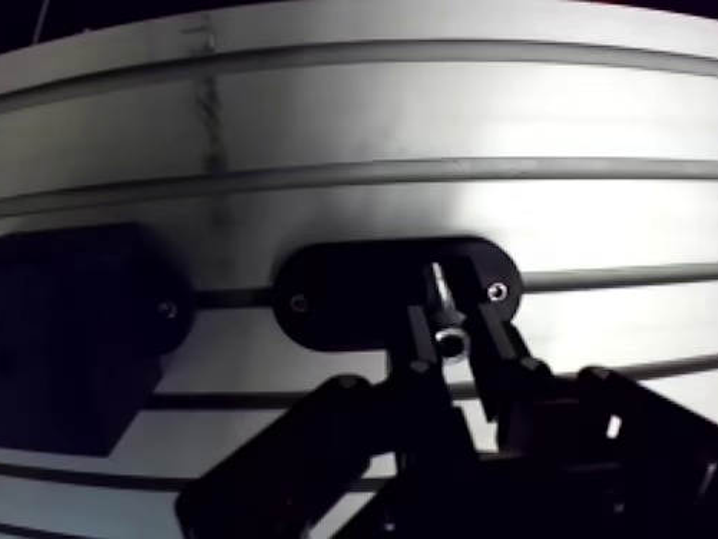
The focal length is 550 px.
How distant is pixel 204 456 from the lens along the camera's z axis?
255 millimetres

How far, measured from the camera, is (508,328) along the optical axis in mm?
162

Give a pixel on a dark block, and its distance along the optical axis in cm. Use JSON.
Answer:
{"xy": [35, 351], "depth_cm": 16.6}

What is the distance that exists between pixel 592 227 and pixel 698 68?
0.100 m

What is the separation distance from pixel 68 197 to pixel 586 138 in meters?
0.233

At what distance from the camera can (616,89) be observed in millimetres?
212

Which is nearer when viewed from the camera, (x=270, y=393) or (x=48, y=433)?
(x=48, y=433)

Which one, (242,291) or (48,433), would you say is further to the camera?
(242,291)

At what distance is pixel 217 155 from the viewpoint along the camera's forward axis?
0.219 meters

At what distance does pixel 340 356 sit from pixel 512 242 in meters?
0.090

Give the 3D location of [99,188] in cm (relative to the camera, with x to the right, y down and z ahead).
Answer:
(-11.7, -3.7, 22.7)

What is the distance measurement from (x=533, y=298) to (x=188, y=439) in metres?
0.177

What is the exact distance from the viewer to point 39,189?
0.220 m

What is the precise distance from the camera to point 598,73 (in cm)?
21.1

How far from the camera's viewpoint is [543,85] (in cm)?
21.2

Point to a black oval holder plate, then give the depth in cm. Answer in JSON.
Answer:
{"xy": [350, 293], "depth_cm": 22.4}

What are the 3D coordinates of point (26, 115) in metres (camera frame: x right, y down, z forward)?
(-0.152, -0.071, 0.212)

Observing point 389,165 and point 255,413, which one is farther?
point 255,413

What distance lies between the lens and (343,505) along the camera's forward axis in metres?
0.262
